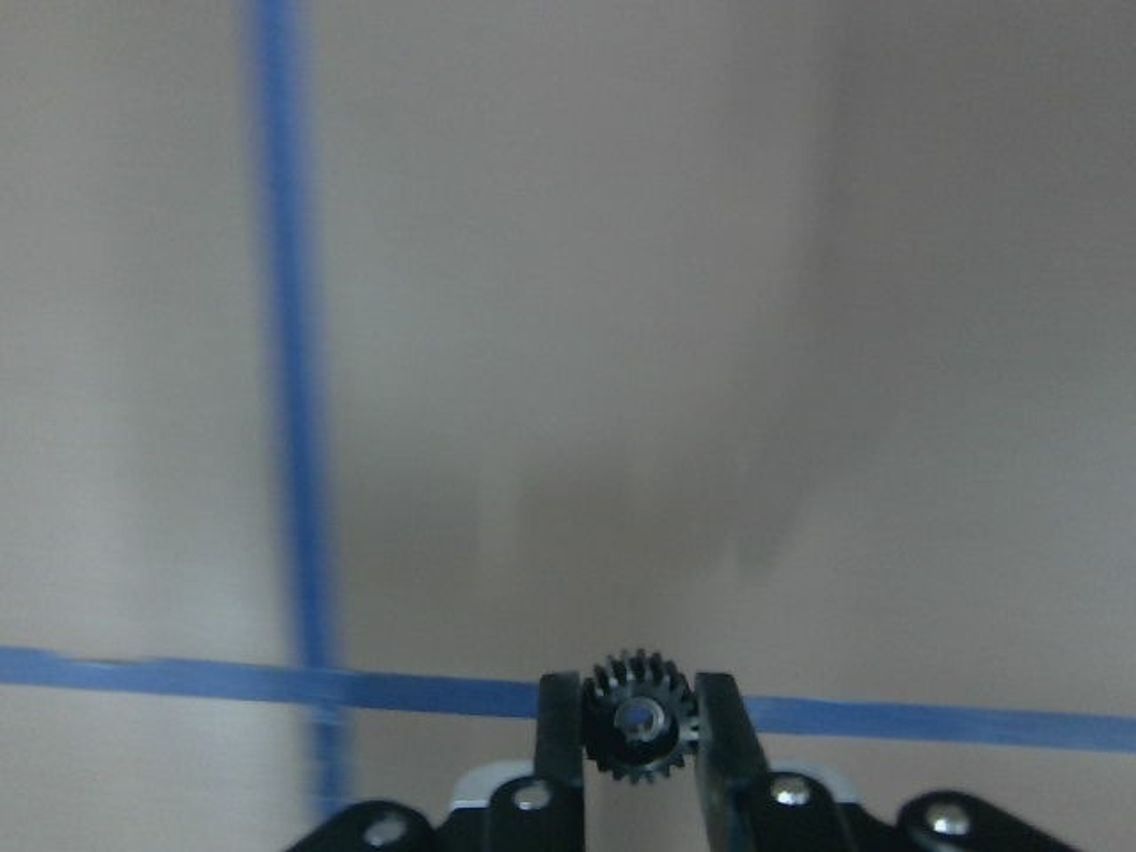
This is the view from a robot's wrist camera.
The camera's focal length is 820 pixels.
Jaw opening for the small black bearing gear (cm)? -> ~1.9 cm
